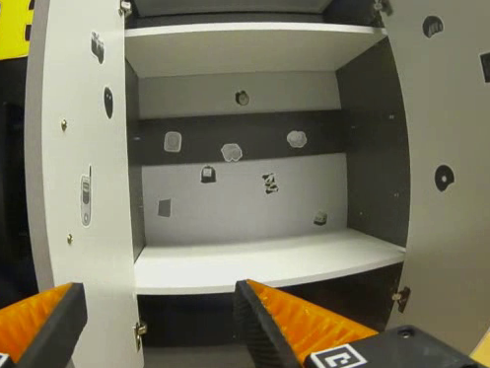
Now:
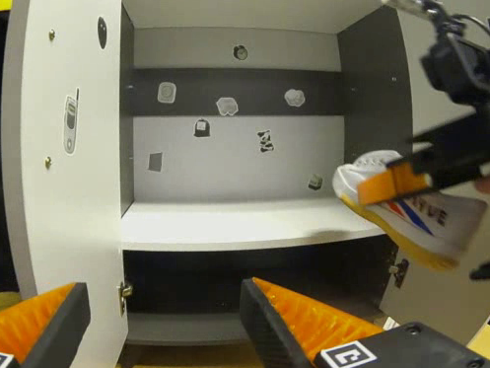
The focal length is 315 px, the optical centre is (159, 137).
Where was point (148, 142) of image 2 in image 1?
[156, 190]
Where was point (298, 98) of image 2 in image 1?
[300, 139]
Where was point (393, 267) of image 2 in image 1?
[396, 295]
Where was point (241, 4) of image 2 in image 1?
[239, 52]
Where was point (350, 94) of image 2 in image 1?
[350, 131]
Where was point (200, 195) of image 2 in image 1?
[210, 237]
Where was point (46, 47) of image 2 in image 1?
[59, 135]
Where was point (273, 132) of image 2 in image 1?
[277, 174]
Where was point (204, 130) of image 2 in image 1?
[210, 176]
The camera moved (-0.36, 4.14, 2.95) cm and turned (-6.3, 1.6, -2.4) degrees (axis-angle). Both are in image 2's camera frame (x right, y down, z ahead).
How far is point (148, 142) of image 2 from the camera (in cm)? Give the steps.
Same point in image 1: (156, 190)
Lens distortion: too large to triangulate
Estimated depth ≈ 70.1 cm
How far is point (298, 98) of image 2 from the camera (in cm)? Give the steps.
Same point in image 1: (300, 139)
Lens distortion: too large to triangulate
Estimated depth ≈ 68.1 cm
